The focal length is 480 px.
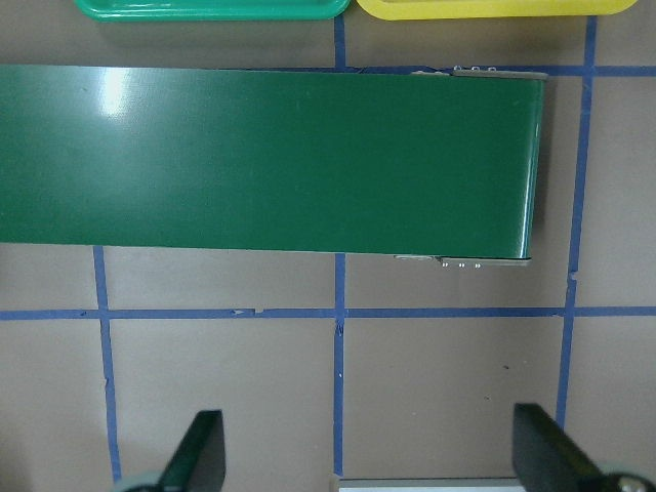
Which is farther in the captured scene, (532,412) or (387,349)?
(387,349)

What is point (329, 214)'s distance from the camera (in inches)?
15.97

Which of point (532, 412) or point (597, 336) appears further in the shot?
point (597, 336)

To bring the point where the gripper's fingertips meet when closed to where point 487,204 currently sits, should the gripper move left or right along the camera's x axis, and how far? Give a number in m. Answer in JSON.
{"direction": "right", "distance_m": 0.122}

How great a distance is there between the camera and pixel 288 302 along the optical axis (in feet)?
1.61

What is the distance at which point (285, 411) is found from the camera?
20.15 inches

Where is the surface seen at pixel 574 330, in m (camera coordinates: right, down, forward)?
(0.255, 0.088, 0.497)

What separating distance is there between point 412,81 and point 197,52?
209mm

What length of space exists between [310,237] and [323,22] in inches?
8.16

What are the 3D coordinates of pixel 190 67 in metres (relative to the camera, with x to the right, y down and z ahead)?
(-0.133, -0.171, 0.454)

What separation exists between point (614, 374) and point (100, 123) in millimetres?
559

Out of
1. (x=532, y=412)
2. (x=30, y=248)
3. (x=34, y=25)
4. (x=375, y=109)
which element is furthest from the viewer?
(x=30, y=248)

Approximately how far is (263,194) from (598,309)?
362 millimetres

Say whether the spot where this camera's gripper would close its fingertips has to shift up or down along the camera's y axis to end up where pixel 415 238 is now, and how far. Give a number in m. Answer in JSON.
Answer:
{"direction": "up", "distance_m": 0.064}

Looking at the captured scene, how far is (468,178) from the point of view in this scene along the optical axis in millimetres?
403

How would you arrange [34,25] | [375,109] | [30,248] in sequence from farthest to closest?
[30,248] → [34,25] → [375,109]

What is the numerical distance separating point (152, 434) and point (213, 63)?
1.288ft

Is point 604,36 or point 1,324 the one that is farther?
point 1,324

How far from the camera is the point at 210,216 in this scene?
0.41 m

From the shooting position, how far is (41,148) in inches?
15.76

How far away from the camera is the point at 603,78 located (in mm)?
455

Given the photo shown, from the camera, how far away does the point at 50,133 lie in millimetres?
399

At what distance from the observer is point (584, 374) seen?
50.4 centimetres

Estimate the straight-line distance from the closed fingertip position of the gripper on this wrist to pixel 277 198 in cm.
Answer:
26.9

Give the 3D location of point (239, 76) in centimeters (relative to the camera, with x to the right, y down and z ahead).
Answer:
(-7.4, -13.9, 39.1)

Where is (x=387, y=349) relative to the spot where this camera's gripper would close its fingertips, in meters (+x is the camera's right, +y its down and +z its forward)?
(0.049, 0.050, 0.340)

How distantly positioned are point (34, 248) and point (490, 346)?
480 mm
